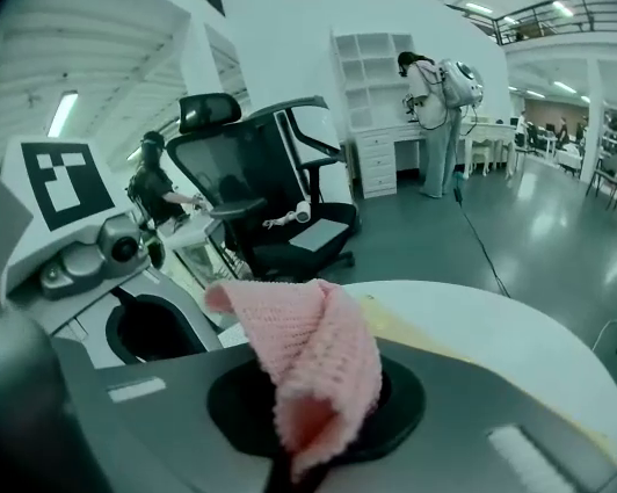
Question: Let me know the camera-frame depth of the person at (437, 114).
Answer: 1.09 m

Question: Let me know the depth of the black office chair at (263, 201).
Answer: 0.46 m

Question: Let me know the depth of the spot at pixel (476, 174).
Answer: 1.80 m

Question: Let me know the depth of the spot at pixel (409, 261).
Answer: 1.09 m

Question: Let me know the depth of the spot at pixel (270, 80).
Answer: 1.73 m

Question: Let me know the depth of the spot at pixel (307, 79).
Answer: 1.69 m

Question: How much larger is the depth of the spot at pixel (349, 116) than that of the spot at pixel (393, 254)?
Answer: 0.59 m

